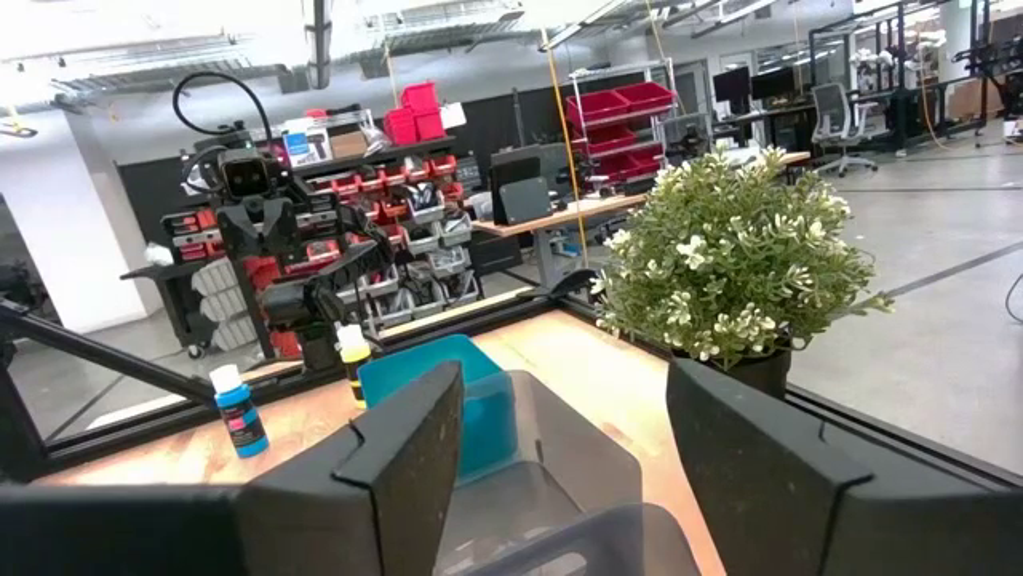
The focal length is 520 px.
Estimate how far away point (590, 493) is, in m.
0.34
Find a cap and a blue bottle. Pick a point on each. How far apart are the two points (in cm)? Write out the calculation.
Cap: pixel (226, 376), depth ≈ 55.3 cm
Blue bottle: pixel (240, 415), depth ≈ 55.7 cm
Difference in the image plane ≈ 4.4 cm
Depth difference = 55.7 - 55.3 = 0.4 cm
Distance = √(difference in the image plane² + depth difference²) = √(4.4² + 0.4²) = 4.4 cm
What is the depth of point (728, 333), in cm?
31.4
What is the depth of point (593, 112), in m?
4.30
